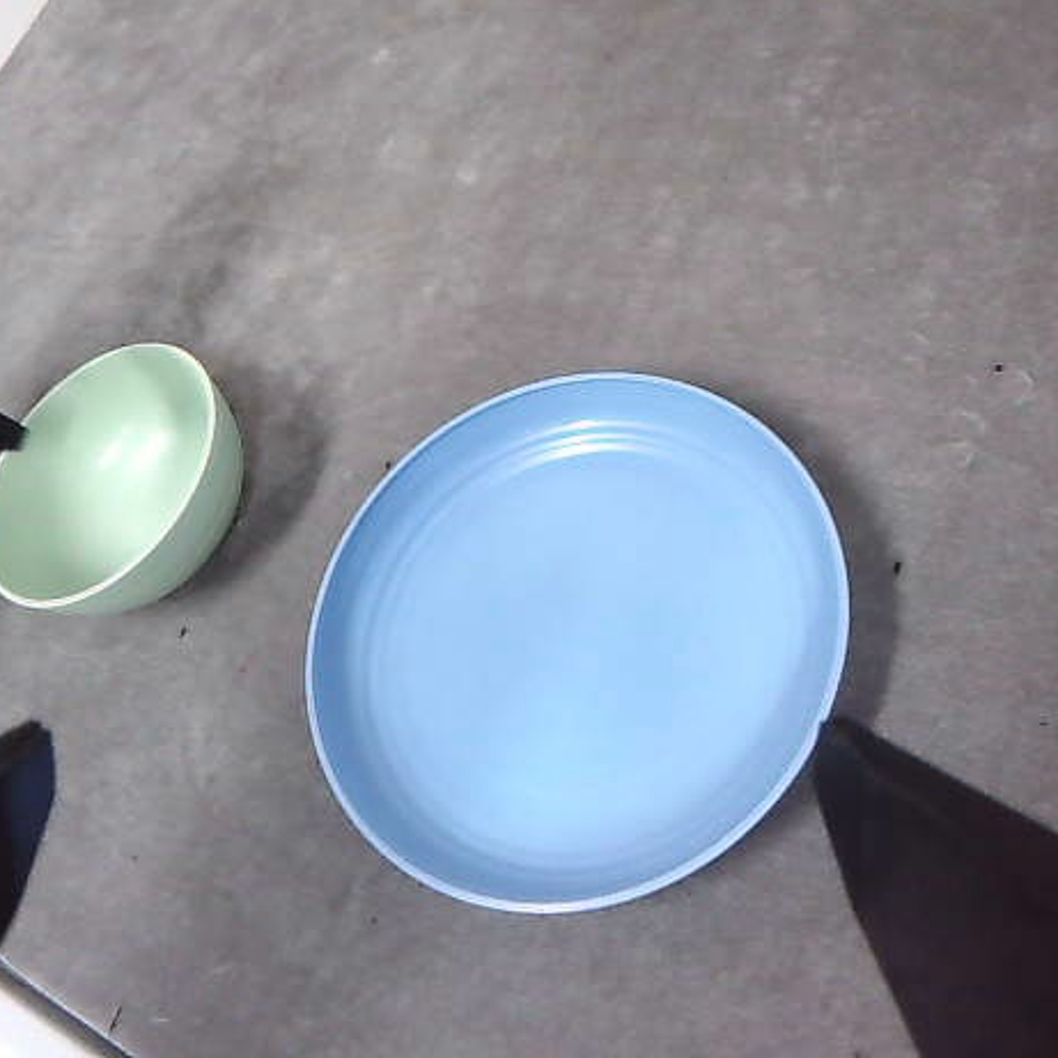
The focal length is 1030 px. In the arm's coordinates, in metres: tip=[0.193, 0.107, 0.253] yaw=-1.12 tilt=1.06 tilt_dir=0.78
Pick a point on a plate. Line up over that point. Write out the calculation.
Plate: pixel (581, 636)
Going straight down, the gripper lands at: (834, 1027)
Gap right in the image ≈ -0.059 m
Gap up in the image ≈ 0.128 m
Image right, in the arm's axes = (cos(yaw), sin(yaw)) = (cos(-1.12), sin(-1.12)) = (0.436, -0.900)
Image up, in the arm's axes = (-sin(yaw), cos(yaw)) = (0.900, 0.436)
Move = gap right × image right + gap up × image up = -0.059 × (0.436, -0.900) + 0.128 × (0.900, 0.436) = (0.089, 0.109) m
New position = tip + move = (0.193, 0.107) + (0.089, 0.109) = (0.282, 0.216) m
Length of the move = √(0.089² + 0.109²) = 0.141 m
Already lined up (within 0.02 m)? 0.141 ≥ 0.02, so no
